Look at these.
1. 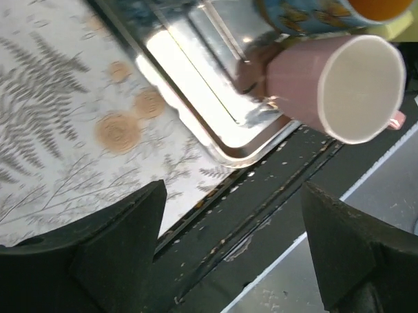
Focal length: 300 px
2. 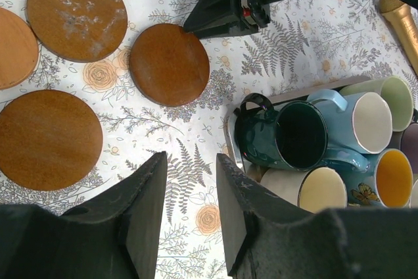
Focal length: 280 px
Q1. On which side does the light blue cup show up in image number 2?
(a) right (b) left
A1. (a)

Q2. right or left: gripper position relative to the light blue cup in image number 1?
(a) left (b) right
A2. (a)

